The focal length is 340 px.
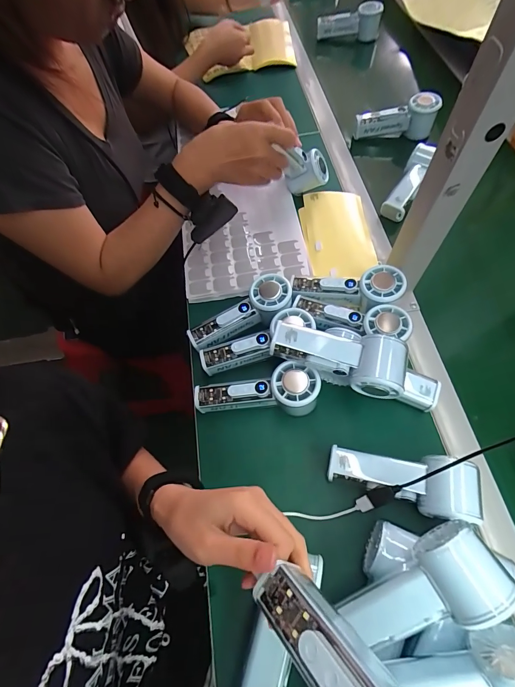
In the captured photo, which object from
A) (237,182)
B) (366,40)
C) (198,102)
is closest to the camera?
(237,182)

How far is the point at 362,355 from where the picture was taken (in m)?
0.378

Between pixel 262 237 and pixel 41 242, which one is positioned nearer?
pixel 41 242

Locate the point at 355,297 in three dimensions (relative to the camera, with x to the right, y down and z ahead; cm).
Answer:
(13.6, -6.4, 46.9)

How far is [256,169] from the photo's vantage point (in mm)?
445

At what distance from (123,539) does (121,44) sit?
0.710m

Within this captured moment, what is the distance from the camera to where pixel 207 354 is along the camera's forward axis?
17.65 inches

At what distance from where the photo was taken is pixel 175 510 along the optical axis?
268 millimetres

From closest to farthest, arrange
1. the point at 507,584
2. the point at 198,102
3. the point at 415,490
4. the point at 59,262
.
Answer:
1. the point at 507,584
2. the point at 415,490
3. the point at 59,262
4. the point at 198,102

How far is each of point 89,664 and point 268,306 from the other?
1.220 feet

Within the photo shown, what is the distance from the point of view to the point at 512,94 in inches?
10.44

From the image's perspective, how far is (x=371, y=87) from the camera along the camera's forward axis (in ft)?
3.210

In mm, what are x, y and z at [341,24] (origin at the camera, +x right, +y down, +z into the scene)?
(217, -820, 872)

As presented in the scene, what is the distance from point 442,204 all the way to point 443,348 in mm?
965

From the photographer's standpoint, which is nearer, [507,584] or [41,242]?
[507,584]

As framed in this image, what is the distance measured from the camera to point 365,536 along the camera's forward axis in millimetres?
371

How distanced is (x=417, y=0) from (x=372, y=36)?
0.496ft

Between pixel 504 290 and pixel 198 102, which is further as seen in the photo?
pixel 504 290

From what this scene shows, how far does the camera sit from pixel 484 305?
3.483 ft

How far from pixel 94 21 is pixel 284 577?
52.9cm

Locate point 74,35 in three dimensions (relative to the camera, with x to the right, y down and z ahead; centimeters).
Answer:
(-19.9, -33.6, 37.0)

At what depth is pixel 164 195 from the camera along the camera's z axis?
431 millimetres

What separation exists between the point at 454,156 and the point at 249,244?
1.020 ft
